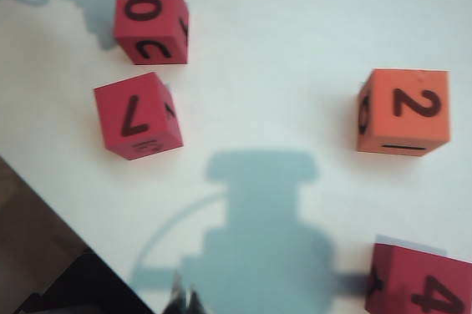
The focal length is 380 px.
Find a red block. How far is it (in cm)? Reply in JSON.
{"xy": [136, 108], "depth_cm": 29.1}
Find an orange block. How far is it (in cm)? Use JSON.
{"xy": [403, 103], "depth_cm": 26.6}
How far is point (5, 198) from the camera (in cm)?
115.8
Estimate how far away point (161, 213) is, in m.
0.32
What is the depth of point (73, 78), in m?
0.36
